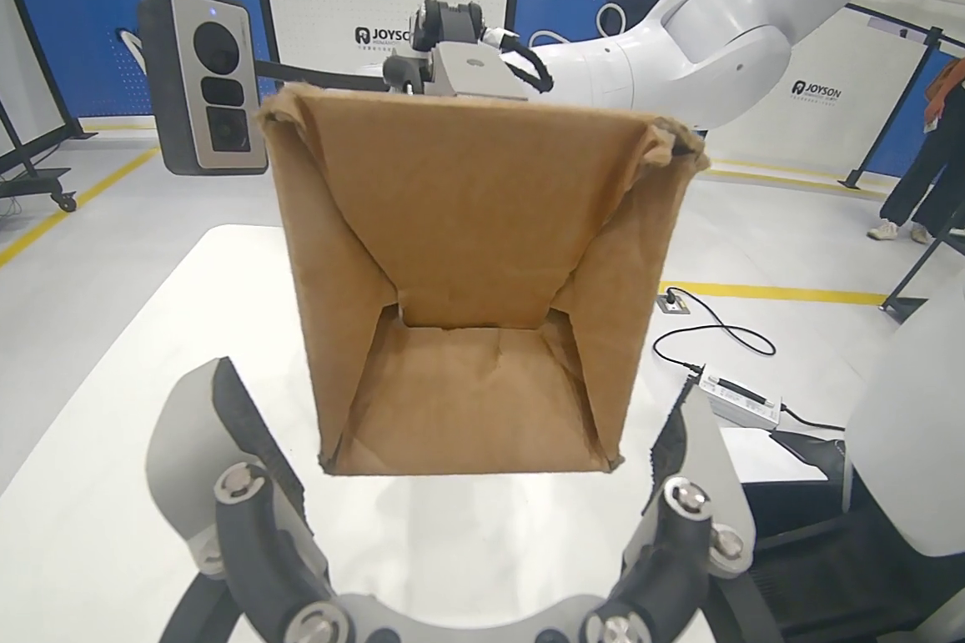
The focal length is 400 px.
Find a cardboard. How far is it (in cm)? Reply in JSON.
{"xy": [476, 255], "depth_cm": 8.5}
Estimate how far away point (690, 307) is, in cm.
166.3
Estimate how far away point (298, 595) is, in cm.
6.2
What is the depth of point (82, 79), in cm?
232.5
